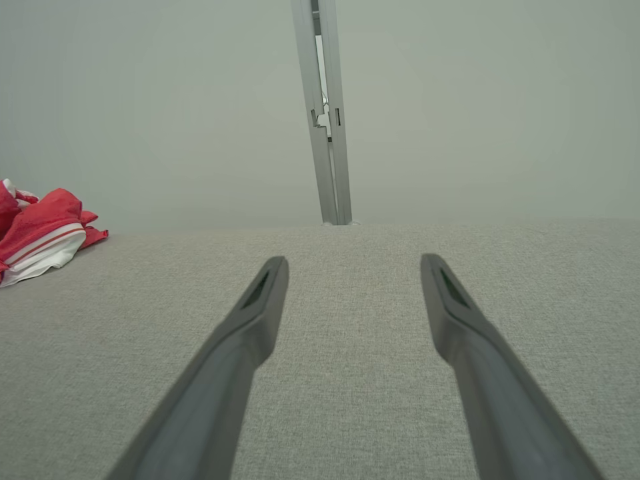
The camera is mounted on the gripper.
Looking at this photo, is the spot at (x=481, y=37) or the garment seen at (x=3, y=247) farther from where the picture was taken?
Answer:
spot at (x=481, y=37)
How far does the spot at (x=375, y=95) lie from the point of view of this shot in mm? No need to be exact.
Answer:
662
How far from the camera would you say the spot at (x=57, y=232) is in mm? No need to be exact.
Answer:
478
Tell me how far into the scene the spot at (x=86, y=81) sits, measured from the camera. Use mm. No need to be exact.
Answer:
773
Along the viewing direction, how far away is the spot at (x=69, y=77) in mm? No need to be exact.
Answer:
777
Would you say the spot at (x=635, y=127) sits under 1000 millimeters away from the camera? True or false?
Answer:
True
